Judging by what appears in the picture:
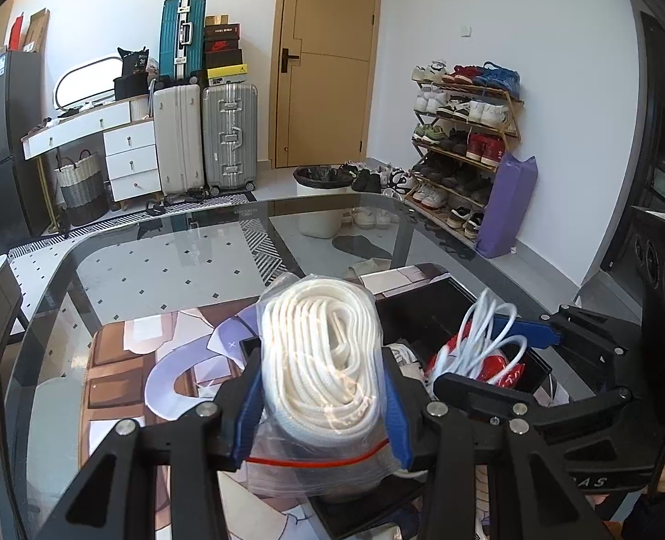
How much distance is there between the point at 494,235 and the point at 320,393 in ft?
4.322

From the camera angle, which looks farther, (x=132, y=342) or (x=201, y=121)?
(x=201, y=121)

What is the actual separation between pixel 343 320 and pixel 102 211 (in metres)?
1.853

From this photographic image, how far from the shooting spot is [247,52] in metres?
1.425

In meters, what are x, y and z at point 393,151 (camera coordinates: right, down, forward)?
(0.465, -0.892, 1.977)

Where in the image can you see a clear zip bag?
[320, 372]

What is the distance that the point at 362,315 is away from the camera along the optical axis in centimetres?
12.2

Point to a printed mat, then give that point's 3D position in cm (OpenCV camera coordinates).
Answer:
(140, 358), at (-15.5, 7.0, 18.4)

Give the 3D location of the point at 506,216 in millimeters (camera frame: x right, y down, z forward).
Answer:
(784, -245, 1091)

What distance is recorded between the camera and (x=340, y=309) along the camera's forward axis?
12.2 cm

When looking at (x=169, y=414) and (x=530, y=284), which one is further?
(x=530, y=284)

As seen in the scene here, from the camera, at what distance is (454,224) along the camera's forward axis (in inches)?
56.20

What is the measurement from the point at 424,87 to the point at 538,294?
1.212 metres

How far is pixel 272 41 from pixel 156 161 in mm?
1133

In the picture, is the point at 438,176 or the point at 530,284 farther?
the point at 438,176

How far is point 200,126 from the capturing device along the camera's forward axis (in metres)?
1.273

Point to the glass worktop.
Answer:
(163, 261)

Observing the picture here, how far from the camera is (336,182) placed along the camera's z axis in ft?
3.523

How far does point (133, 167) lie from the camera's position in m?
1.212

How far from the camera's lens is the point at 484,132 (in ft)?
3.668
